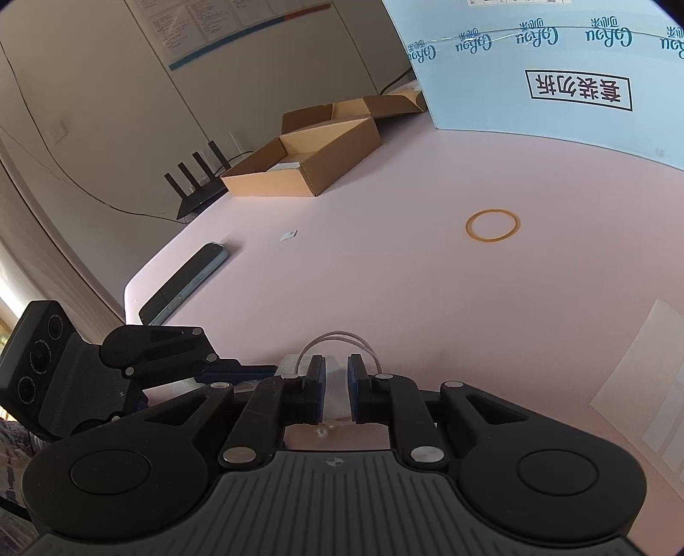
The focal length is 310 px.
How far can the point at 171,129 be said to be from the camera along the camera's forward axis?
1.310m

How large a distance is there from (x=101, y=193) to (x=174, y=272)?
1200 mm

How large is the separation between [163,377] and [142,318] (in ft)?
0.741

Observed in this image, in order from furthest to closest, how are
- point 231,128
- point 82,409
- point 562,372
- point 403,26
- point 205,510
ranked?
point 231,128, point 403,26, point 82,409, point 562,372, point 205,510

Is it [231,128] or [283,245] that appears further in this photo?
[231,128]

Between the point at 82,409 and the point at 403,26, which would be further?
the point at 403,26

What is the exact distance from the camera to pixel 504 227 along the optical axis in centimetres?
22.3

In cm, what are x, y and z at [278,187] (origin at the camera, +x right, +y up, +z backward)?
(-8.1, 14.9, -46.4)

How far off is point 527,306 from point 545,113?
27.2 centimetres

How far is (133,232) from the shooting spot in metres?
1.354

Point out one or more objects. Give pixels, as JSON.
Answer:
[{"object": "tan rubber band", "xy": [493, 225]}]

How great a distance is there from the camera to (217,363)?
0.659 ft

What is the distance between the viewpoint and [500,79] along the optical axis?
28.5 centimetres

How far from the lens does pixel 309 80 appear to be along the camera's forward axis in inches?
64.76

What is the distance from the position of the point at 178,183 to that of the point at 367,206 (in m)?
1.408

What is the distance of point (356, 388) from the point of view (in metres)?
0.106

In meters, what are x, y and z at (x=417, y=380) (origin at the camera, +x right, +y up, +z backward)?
(0.048, -0.053, -0.170)

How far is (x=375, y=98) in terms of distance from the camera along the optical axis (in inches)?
18.70
